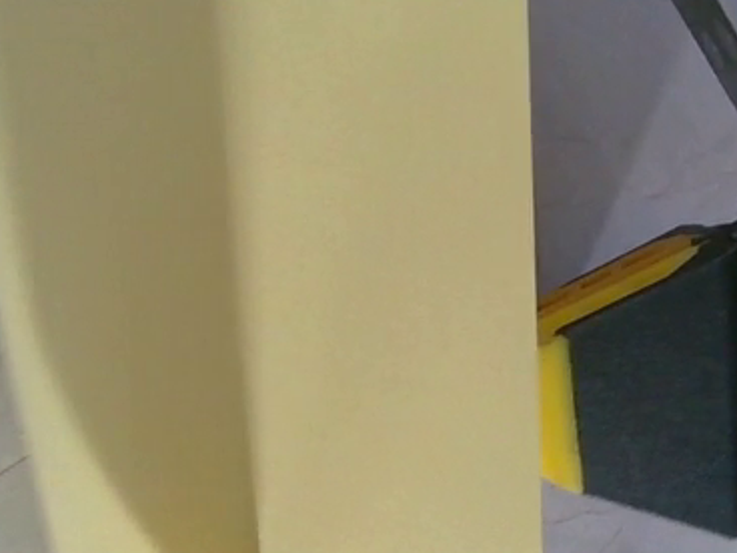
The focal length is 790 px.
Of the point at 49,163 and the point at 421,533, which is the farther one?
the point at 49,163

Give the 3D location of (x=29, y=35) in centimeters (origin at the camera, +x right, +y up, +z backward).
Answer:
(-4.3, 3.1, -10.7)

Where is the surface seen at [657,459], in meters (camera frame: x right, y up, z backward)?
(0.058, -0.037, -0.151)

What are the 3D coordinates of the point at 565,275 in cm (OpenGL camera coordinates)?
(5.5, 0.0, -21.4)

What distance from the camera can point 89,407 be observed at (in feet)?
0.371

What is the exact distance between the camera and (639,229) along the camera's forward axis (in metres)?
0.240

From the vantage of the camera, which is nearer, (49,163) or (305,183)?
(305,183)

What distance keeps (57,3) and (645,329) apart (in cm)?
11.1

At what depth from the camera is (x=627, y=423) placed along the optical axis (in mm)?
151

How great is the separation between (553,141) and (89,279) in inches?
5.39

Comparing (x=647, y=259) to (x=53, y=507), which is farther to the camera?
(x=647, y=259)

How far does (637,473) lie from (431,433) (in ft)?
0.274

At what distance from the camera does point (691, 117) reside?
257mm

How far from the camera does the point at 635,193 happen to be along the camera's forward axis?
0.777 feet

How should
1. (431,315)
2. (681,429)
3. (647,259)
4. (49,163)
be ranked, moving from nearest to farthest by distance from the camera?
(431,315) < (49,163) < (681,429) < (647,259)

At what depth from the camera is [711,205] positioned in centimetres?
27.1

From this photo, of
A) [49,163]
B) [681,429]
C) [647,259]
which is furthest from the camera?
[647,259]

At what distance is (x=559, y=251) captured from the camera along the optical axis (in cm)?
21.3

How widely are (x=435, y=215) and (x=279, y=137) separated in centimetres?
1.9

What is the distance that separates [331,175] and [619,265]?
0.401ft

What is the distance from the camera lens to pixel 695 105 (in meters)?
0.258

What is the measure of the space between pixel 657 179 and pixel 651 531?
0.392 ft

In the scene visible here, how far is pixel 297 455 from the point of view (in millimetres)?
91
